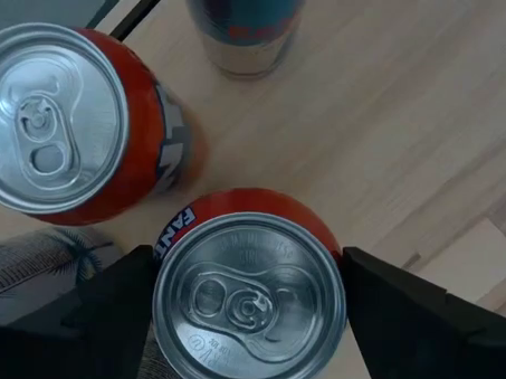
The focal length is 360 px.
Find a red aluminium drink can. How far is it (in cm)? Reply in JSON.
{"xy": [70, 129], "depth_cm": 9.3}
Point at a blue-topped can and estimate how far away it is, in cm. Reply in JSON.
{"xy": [247, 27], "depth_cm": 12.9}
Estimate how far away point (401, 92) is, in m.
0.197
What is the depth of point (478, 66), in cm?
19.2
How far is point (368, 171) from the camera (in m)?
0.204
